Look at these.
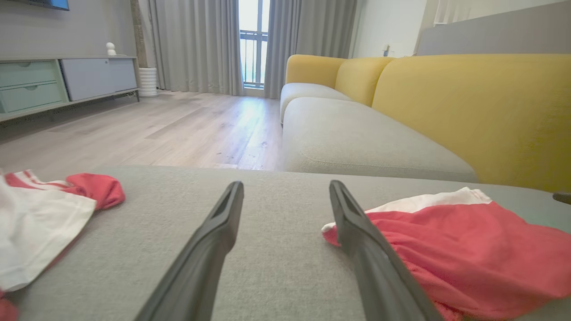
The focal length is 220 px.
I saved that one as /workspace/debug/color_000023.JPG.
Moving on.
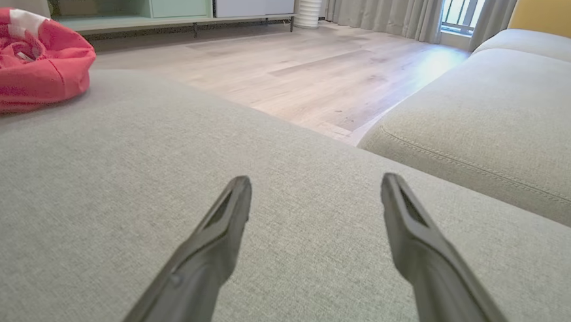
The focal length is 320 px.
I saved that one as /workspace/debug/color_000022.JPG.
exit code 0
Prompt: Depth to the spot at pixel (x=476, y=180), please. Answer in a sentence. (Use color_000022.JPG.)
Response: From where the picture was taken, the spot at pixel (x=476, y=180) is about 0.41 metres away.

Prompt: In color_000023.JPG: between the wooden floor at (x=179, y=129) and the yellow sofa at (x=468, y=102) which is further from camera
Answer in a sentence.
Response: In terms of distance to the camera, between the wooden floor at (x=179, y=129) and the yellow sofa at (x=468, y=102) the larger belongs to the wooden floor.

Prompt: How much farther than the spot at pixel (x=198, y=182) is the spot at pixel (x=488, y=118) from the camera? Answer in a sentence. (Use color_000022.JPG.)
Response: Along the depth axis, the spot at pixel (x=488, y=118) lies beyond the spot at pixel (x=198, y=182) by 0.23 metres.

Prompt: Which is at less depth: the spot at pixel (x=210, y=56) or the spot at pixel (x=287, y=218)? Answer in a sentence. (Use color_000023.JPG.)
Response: Looking at the spot at pixel (x=210, y=56) and the spot at pixel (x=287, y=218), what sits nearer the lens is the spot at pixel (x=287, y=218).

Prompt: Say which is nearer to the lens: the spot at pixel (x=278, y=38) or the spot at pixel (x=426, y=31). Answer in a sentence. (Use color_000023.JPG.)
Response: Looking at the spot at pixel (x=278, y=38) and the spot at pixel (x=426, y=31), what sits nearer the lens is the spot at pixel (x=426, y=31).

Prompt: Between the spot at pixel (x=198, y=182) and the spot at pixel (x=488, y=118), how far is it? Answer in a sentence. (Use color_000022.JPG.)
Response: The distance from the spot at pixel (x=488, y=118) to the spot at pixel (x=198, y=182) is 0.46 metres.

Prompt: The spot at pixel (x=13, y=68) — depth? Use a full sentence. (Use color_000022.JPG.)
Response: The distance from the camera to the spot at pixel (x=13, y=68) comes out to 0.32 metres.

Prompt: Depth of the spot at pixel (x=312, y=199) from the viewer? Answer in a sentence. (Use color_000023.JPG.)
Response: The range from the camera to the spot at pixel (x=312, y=199) is 0.32 metres.

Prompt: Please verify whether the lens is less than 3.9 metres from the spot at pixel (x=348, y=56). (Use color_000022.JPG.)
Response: yes

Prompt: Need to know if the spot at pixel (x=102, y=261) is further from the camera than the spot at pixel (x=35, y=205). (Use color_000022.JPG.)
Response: no

